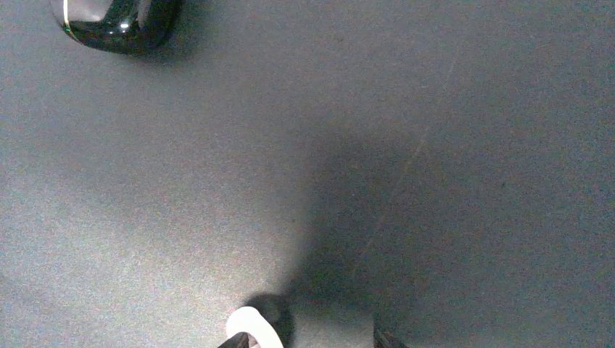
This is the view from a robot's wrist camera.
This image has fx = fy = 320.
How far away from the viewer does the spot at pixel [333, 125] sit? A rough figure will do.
Somewhere near 11cm.
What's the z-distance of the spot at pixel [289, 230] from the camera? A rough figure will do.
About 12cm.
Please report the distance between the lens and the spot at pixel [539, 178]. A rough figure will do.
The camera is 10cm from the spot at pixel [539, 178].
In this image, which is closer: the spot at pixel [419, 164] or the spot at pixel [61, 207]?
The closer one is the spot at pixel [419, 164].
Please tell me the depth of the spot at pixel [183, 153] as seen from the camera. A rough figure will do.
13cm, roughly.
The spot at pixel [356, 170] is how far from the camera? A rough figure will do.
Depth: 11cm.
